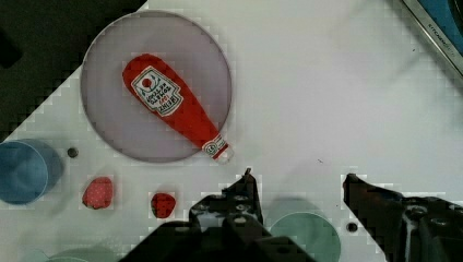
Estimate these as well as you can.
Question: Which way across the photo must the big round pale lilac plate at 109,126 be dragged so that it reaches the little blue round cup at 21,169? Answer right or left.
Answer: left

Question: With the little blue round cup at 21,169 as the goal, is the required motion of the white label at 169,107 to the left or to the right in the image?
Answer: left

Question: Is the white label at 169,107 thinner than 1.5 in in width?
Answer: no

